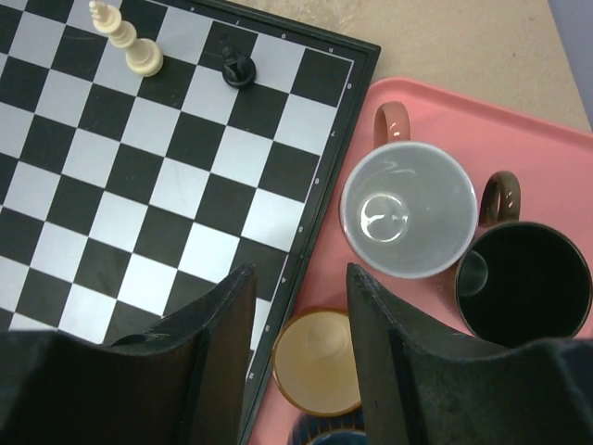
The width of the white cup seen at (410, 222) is 6.7 centimeters.
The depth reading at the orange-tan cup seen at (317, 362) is 21.6 centimeters.
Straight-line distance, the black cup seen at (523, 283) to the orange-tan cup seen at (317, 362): 13.4 centimeters.
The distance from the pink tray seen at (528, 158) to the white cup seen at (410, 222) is 10.2 centimeters.
